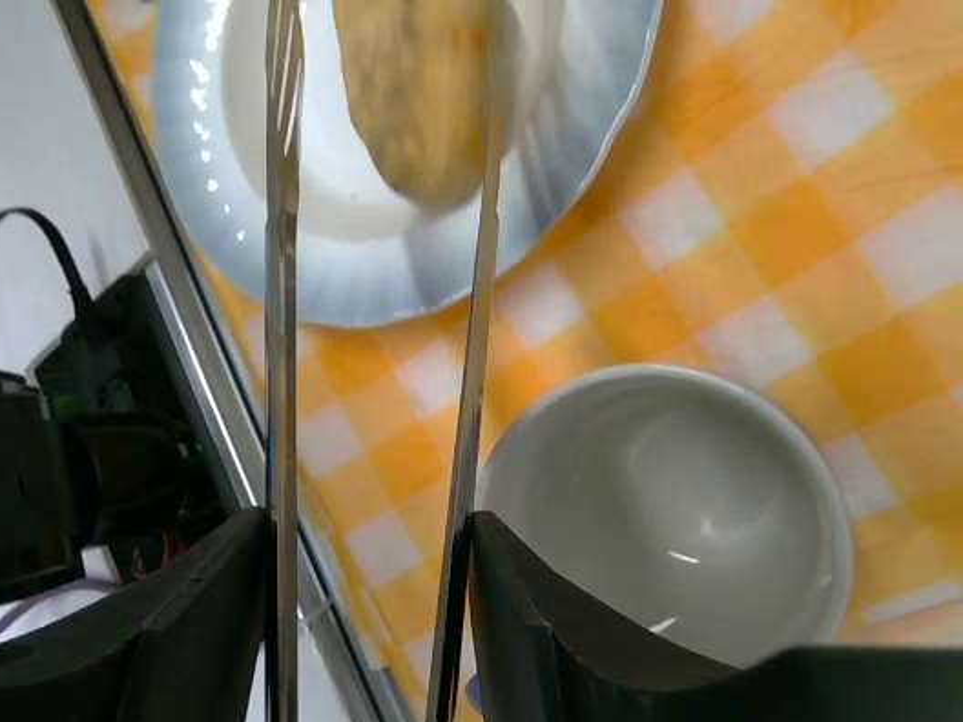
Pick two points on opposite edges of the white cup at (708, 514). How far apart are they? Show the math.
True size ≈ 7.4 cm
Edge pixels: (533, 406), (846, 599)
Apparent size = sqrt((846 - 533)^2 + (599 - 406)^2) = 368 px
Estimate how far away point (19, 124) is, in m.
0.403
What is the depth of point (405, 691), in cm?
29.3
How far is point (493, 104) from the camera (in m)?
0.235
